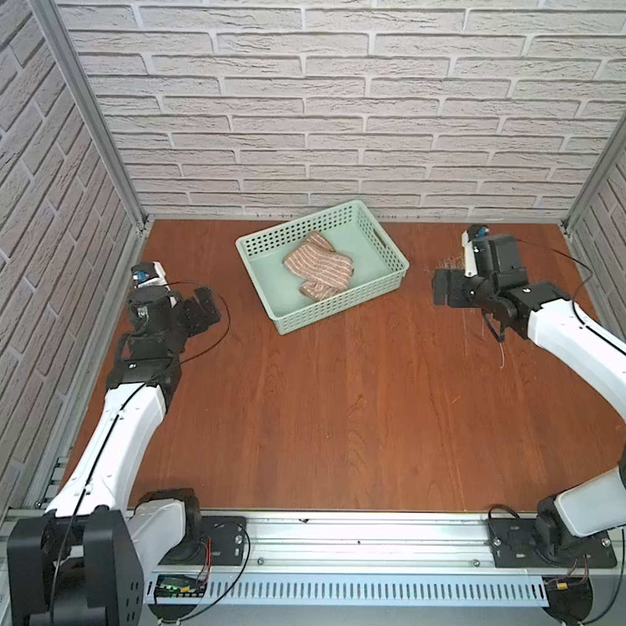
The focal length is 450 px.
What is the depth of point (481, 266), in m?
0.707
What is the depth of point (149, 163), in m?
1.132
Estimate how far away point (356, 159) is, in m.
1.131
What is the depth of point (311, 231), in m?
1.155
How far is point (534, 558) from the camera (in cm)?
73.9
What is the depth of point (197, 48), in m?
0.914
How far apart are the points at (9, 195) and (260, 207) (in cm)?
59.4
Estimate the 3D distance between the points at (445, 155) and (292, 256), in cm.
45.0
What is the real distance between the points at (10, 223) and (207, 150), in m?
0.461
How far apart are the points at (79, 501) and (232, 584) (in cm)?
41.7
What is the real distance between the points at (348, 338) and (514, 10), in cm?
72.7
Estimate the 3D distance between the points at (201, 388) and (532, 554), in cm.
66.5
